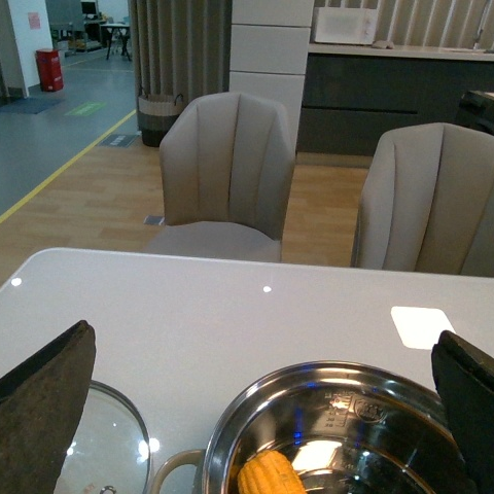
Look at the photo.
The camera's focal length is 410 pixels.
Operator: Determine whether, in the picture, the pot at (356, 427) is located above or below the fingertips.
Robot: below
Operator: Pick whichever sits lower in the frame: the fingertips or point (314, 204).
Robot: the fingertips
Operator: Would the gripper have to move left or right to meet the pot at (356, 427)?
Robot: right
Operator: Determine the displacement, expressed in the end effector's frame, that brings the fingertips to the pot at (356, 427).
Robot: right: 11.5 cm / down: 26.4 cm / forward: 17.2 cm
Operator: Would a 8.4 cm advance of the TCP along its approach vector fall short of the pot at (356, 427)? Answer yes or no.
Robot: yes
